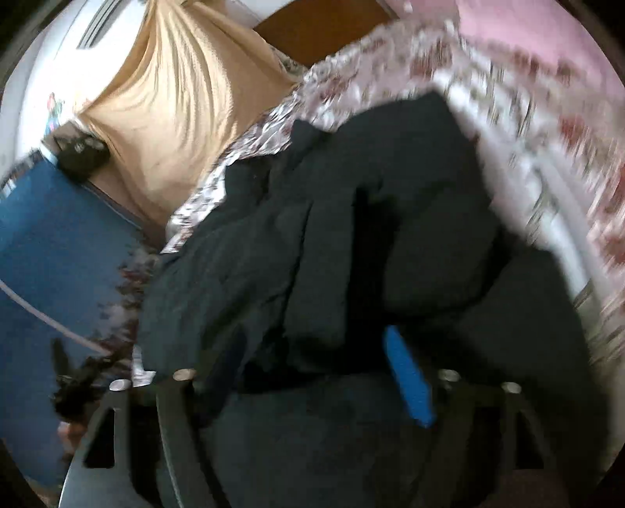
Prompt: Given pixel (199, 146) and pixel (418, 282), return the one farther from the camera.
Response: Pixel (199, 146) is the farther one.

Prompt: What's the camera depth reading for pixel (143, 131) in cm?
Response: Looks like 101.9 centimetres.

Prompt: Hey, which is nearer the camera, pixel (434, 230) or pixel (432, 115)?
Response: Pixel (434, 230) is closest.

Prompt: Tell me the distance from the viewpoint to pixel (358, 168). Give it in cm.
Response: Estimated at 20.3 centimetres.

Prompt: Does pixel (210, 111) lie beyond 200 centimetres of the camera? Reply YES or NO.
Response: NO

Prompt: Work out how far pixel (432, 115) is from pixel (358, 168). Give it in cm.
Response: Close to 9.0 centimetres.

